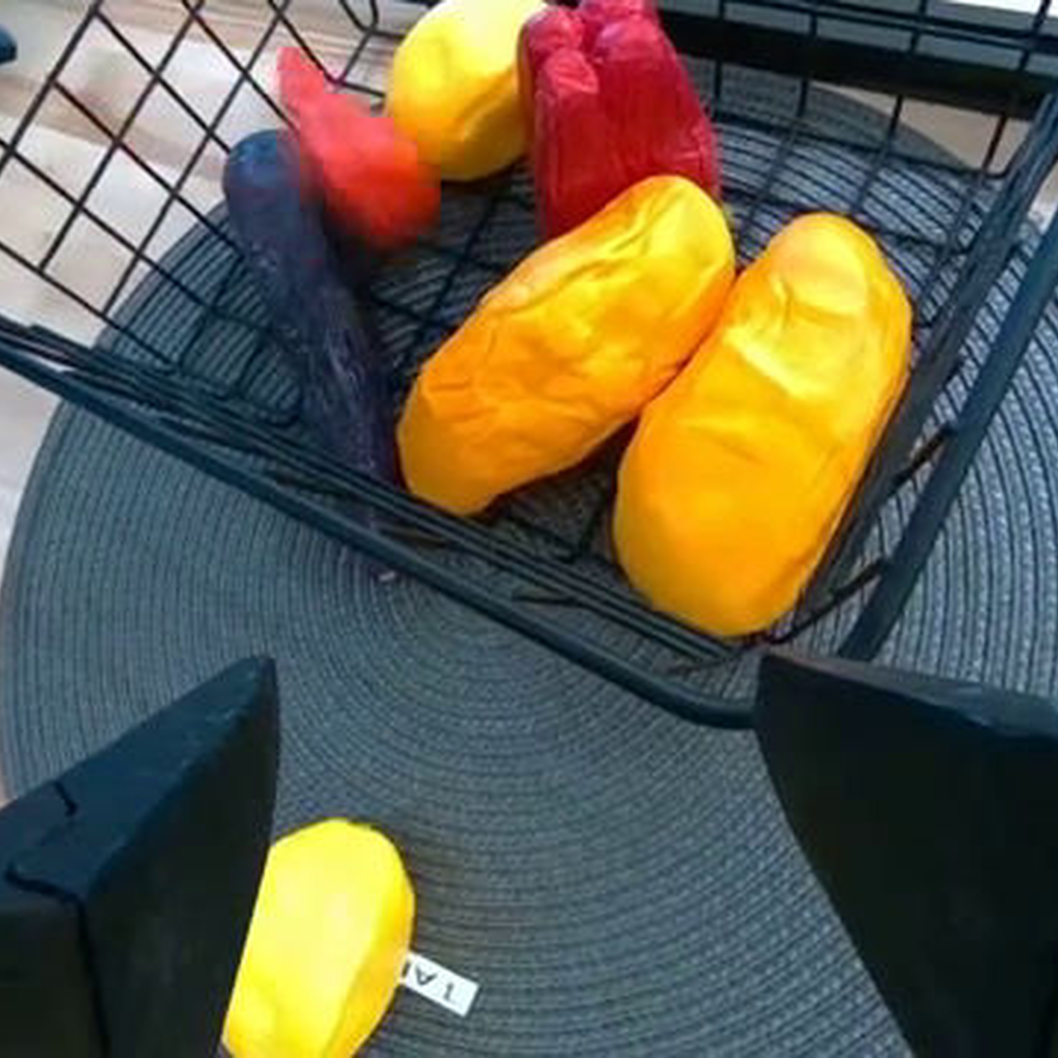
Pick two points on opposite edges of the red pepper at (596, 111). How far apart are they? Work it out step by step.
Real span ≈ 4.4 cm
Opposite edges: (531, 128), (690, 88)
Span in the image = √((690 - 531)² + (128 - 88)²) = 164 px
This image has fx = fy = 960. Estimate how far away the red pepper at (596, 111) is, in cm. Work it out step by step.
Distance = focal length · real span / span in the image = 960 · 4.4 / 164 = 25.8 cm
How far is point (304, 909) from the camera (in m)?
0.247
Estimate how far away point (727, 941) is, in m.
0.250
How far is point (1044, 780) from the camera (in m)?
0.065
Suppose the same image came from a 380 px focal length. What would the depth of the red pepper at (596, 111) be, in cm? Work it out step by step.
Distance = focal length · real span / span in the image = 380 · 4.4 / 164 = 10.2 cm
